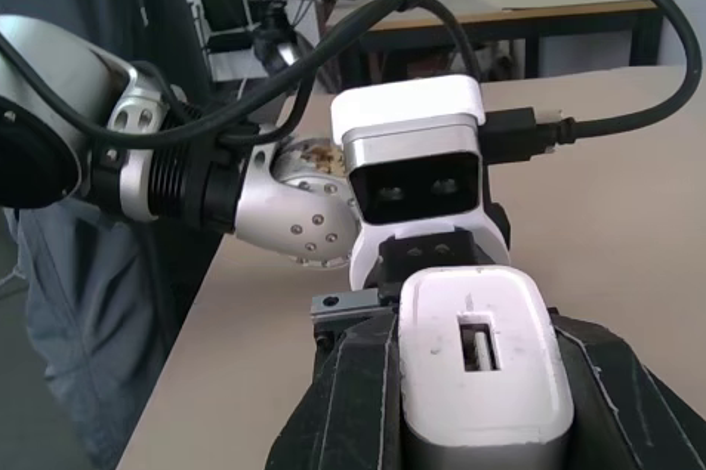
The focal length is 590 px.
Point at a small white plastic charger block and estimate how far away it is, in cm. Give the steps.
Pixel: (412, 101)
Edge pixels: (332, 118), (480, 96)
Apparent span = sqrt((480 - 332)^2 + (118 - 96)^2) = 150 px
Physical span: about 4.7 cm
Distance = focal length * physical span / apparent span = 590 * 4.7 / 150 = 18.5 cm
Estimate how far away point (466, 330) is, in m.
0.089
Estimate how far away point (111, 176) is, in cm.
27.4
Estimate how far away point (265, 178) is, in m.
0.286
